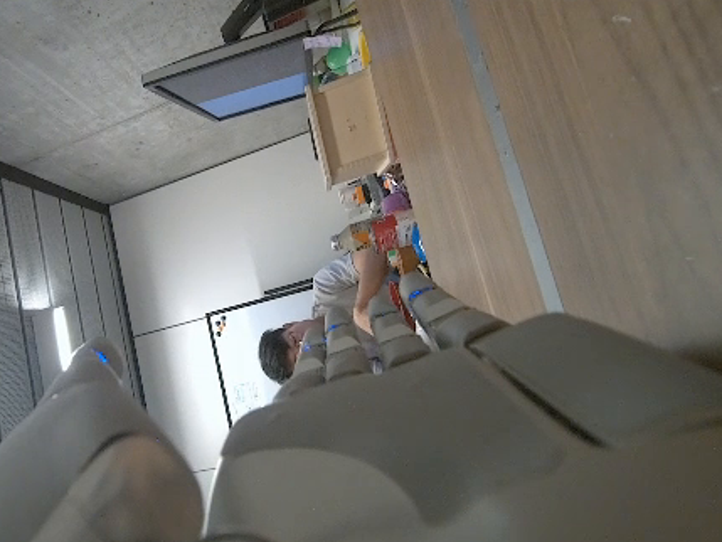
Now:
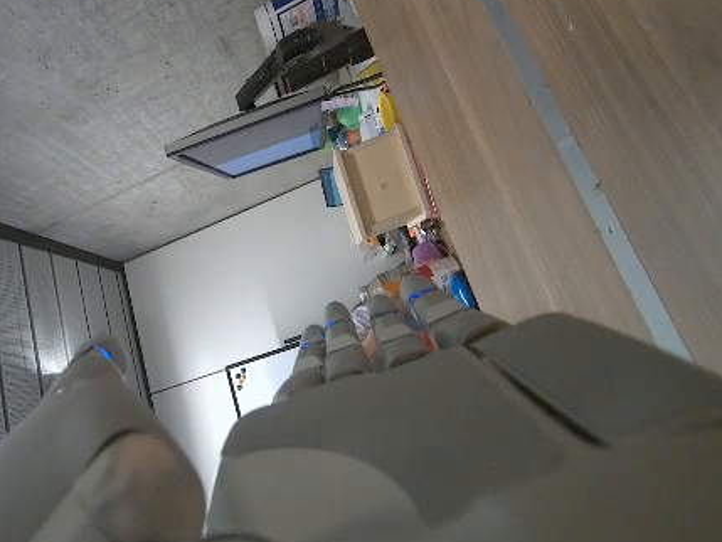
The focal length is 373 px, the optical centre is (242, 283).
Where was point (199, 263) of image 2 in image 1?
[185, 210]
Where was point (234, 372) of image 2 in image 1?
[214, 320]
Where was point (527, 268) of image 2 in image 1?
[454, 200]
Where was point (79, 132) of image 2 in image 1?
[60, 58]
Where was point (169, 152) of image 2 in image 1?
[145, 82]
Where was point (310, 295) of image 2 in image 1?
[291, 248]
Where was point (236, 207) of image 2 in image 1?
[226, 155]
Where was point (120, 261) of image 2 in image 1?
[105, 204]
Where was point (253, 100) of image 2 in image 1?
[238, 33]
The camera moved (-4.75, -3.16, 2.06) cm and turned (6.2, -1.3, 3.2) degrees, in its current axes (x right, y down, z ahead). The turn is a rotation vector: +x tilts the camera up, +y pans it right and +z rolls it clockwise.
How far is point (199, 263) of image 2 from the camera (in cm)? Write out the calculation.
Same point in image 1: (185, 210)
Lens distortion: small
Corrected for the turn = (185, 210) rotated by (-6.2, 1.3, -3.2) degrees = (192, 254)
Parallax in y = 254 - 263 = -9 px, too small to triangulate
Estimated depth: about 257.4 cm
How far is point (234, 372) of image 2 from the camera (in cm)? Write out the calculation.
Same point in image 1: (214, 320)
Lens distortion: small
Corrected for the turn = (214, 320) rotated by (-6.2, 1.3, -3.2) degrees = (225, 363)
Parallax in x = 225 - 234 = -9 px, too small to triangulate
Estimated depth: about 208.6 cm
